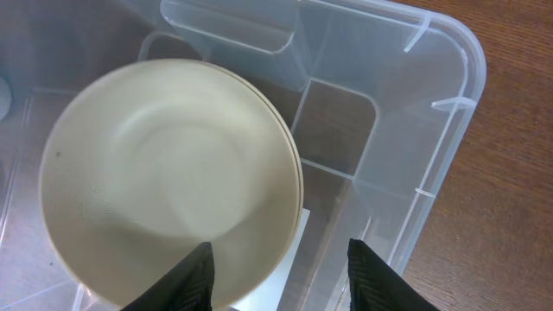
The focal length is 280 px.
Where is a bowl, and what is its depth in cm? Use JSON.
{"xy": [171, 168], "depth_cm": 26.9}
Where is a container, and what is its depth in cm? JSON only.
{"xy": [354, 85], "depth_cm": 25.3}
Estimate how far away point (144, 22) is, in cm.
29.0
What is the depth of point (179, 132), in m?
0.26
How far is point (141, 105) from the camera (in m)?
0.25
